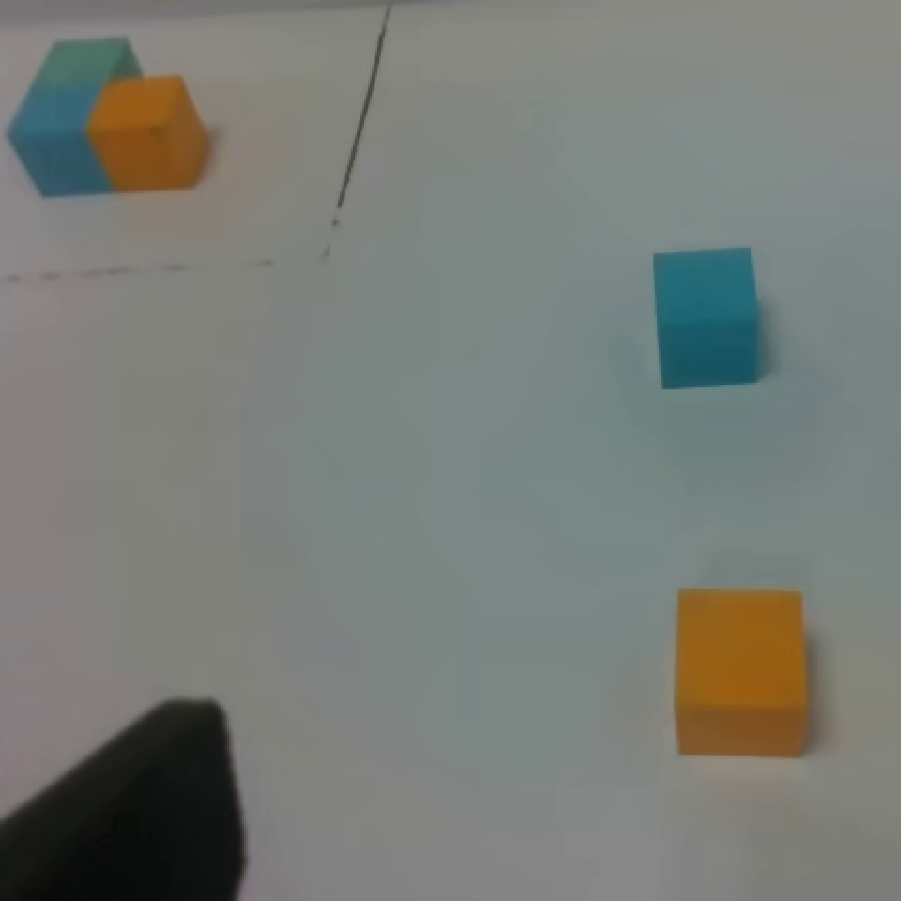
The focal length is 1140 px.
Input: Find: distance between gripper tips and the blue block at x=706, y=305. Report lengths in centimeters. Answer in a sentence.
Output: I'd put it at 34.2 cm.
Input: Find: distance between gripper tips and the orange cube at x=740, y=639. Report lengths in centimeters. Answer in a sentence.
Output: I'd put it at 23.8 cm.
